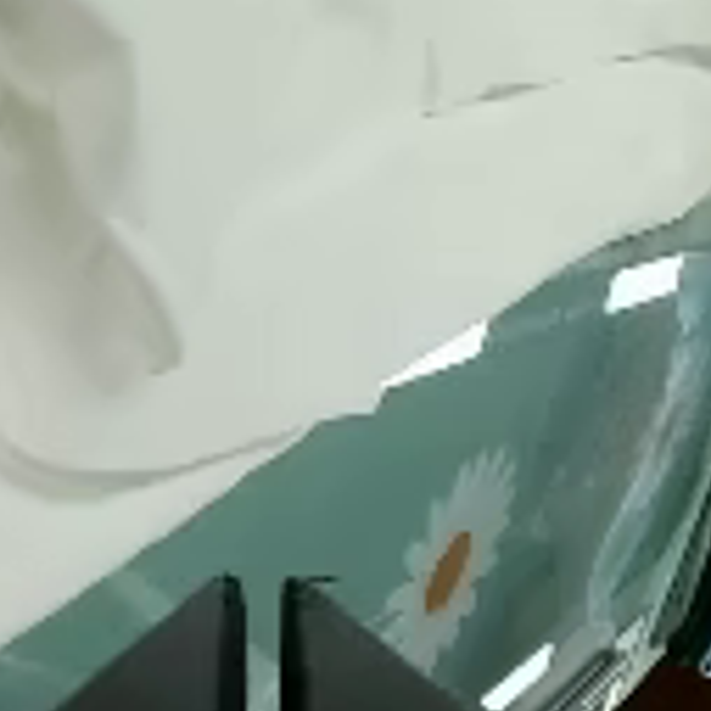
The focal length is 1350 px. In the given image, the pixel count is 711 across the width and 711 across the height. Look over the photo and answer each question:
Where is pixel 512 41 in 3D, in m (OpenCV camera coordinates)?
(0.049, -0.099, 0.432)

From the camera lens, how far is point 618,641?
97.5cm

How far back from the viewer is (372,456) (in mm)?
465

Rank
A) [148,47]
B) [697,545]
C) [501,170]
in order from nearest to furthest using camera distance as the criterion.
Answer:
1. [148,47]
2. [501,170]
3. [697,545]

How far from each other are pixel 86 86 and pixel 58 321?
5.2 centimetres

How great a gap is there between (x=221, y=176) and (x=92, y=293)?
4.7 cm

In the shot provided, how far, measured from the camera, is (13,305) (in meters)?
0.276

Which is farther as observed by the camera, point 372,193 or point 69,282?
point 372,193

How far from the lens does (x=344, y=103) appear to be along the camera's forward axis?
36.3 centimetres

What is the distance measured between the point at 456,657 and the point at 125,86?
1.391ft

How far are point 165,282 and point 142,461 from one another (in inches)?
1.87

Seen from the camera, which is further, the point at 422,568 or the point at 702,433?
the point at 702,433

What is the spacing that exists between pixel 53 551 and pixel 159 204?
0.087 metres

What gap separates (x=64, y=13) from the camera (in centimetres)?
25.8

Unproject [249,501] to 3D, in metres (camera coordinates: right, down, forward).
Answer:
(-0.032, 0.043, 0.397)

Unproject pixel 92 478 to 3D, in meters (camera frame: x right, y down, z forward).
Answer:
(-0.063, 0.029, 0.319)

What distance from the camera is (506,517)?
62.8cm

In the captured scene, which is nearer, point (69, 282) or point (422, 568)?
point (69, 282)

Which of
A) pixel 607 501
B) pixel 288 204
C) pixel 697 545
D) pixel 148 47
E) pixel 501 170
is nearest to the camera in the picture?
pixel 148 47

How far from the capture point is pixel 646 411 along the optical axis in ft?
2.597

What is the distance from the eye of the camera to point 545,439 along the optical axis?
63.8cm

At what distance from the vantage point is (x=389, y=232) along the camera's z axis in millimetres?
407

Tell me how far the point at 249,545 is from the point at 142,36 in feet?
0.588
